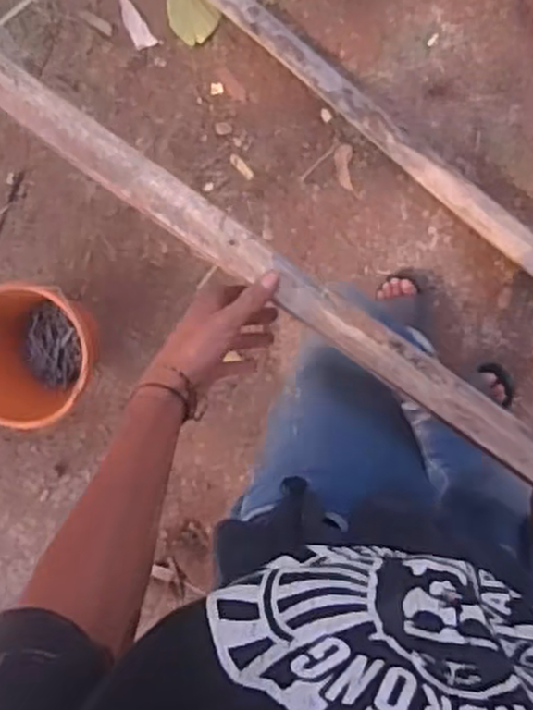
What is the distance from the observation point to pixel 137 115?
1373mm

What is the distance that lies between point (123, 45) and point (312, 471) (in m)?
1.040

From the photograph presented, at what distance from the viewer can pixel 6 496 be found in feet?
5.091

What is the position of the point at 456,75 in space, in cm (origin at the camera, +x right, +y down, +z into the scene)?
(35.7, -53.0, 126.9)

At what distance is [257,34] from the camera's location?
1269mm

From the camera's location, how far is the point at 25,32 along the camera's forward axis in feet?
4.478

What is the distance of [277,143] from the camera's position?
4.414 ft

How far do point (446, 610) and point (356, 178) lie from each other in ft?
3.475

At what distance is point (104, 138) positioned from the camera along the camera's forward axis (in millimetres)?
625

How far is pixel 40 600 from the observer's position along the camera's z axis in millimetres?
448

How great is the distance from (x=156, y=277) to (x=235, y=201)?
0.700ft

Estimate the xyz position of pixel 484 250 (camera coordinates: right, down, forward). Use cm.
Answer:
(41.1, -20.4, 131.9)

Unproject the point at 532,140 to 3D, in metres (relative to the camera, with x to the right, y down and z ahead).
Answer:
(0.496, -0.404, 1.266)

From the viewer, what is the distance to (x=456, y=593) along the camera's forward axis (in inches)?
15.96

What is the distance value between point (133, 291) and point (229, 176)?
11.61 inches

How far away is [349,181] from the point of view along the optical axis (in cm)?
133.9
